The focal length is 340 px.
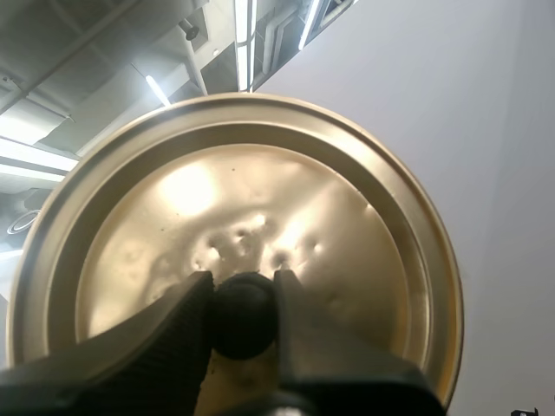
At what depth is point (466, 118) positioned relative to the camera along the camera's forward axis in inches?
22.25

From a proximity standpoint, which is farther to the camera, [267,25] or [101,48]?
[267,25]

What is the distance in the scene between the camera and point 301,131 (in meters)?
0.153

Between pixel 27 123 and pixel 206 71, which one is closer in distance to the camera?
pixel 27 123

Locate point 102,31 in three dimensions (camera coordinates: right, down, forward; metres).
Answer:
(-1.248, -1.212, 2.301)

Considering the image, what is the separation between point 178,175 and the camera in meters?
0.153

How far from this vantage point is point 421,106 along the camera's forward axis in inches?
21.86

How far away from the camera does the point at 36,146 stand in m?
2.467

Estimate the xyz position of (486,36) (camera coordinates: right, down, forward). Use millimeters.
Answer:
(348, -292, 571)

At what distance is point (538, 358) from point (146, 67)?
3254 millimetres

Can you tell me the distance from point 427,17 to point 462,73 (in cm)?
10.9

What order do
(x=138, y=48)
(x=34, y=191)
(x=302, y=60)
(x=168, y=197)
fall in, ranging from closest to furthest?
(x=168, y=197), (x=302, y=60), (x=138, y=48), (x=34, y=191)

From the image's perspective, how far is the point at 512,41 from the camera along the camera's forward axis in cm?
57.6

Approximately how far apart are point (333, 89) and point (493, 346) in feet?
1.681

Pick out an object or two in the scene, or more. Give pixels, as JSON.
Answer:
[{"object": "lid", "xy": [259, 191]}]

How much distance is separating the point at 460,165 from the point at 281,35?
3719mm

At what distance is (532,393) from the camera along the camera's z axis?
580 millimetres

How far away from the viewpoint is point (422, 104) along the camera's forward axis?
1.823 feet
